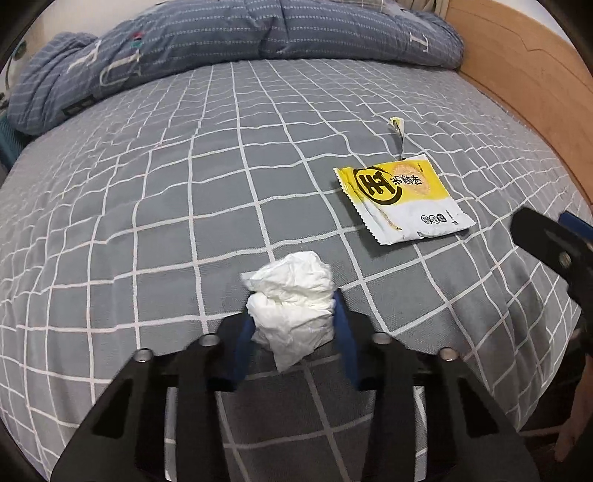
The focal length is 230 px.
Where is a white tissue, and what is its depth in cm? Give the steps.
Location: (291, 308)
Edges: (253, 318), (334, 304)
Size in pixels = sqrt((334 - 253)^2 + (318 - 304)^2) = 82 px
Physical size: about 3.7 cm
Distance = focal length * physical size / size in pixels = 230 * 3.7 / 82 = 10.4 cm
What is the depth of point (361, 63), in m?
0.503
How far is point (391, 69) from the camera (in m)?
0.519
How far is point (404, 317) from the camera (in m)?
0.116
